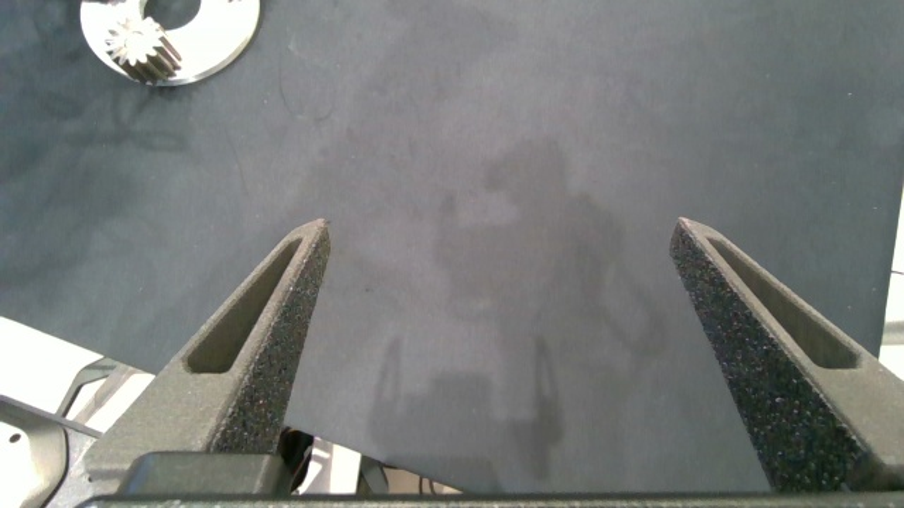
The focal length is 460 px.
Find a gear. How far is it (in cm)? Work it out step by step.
Location: (143, 51)
Opposite edges: (121, 67), (165, 34)
Size in the image = sqrt((165 - 121)^2 + (67 - 34)^2) = 55 px
Actual size: about 4.1 cm
Depth = focal length * actual size / size in the image = 460 * 4.1 / 55 = 34.3 cm
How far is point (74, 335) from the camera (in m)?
0.322
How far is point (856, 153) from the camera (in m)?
0.360
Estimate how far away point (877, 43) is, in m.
0.382
